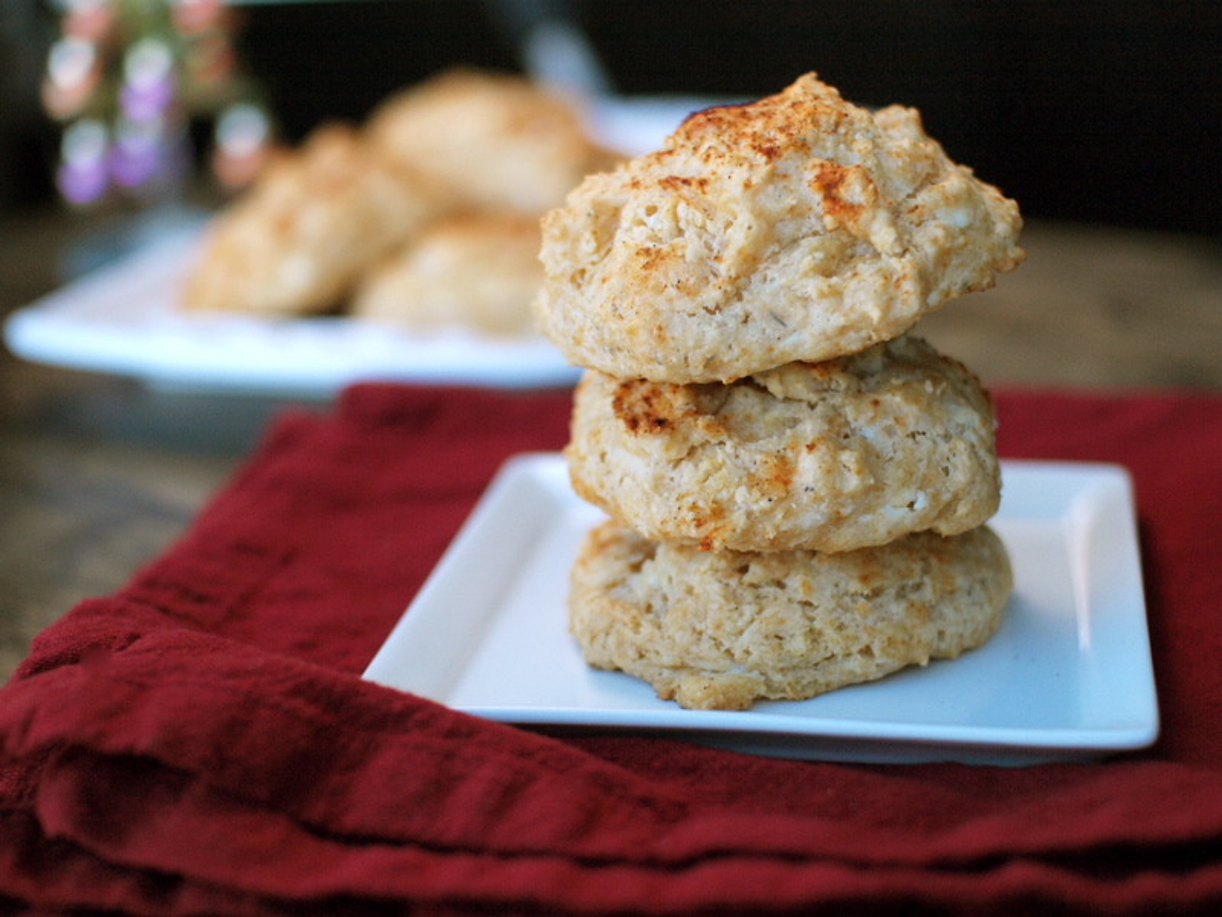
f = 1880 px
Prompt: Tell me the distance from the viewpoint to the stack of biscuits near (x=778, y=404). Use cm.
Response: About 33.5 cm.

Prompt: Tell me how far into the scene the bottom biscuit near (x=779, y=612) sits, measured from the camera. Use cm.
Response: About 33.7 cm.

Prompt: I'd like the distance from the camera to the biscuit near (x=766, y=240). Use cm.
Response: About 31.1 cm.

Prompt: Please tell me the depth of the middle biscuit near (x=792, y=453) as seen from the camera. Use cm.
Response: About 32.3 cm.

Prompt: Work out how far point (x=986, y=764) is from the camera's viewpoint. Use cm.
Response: About 31.6 cm.

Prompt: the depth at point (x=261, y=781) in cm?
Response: About 30.1 cm.

